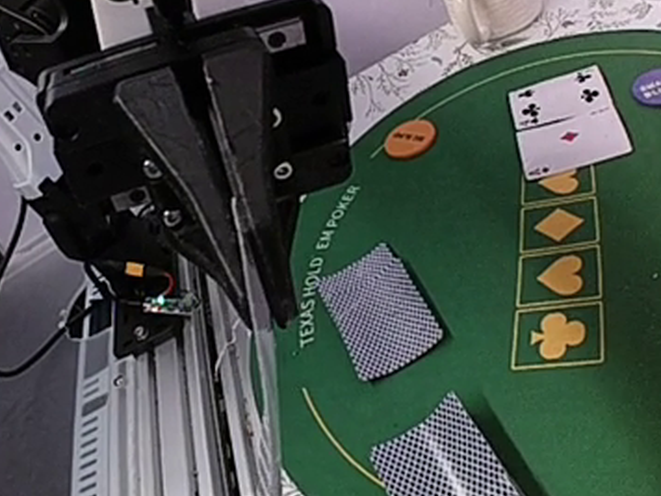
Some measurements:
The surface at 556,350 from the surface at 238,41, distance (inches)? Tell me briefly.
Roughly 10.6 in.
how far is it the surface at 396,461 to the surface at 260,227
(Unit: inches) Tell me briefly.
Estimated: 9.0 in.
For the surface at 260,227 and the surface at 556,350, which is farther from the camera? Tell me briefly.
The surface at 556,350 sits farther back.
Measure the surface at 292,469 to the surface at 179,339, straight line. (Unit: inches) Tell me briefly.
7.3 in
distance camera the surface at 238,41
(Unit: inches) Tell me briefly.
The camera is 7.1 in from the surface at 238,41.
